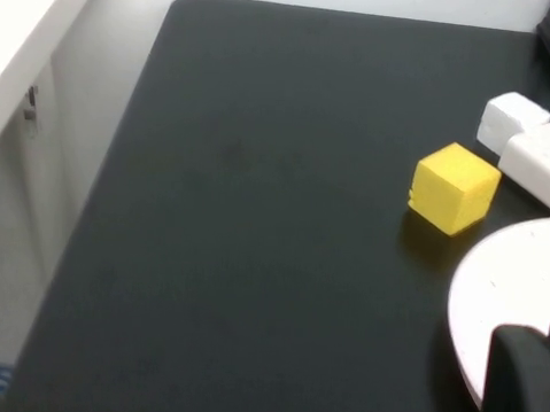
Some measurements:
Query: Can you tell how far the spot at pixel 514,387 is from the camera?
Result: 10 cm
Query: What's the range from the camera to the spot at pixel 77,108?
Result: 80 cm
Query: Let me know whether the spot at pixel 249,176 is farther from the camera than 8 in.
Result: Yes
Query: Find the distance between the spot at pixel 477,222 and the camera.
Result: 45 cm
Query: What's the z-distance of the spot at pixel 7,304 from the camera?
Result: 95 cm
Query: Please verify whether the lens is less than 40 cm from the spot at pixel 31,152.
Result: No
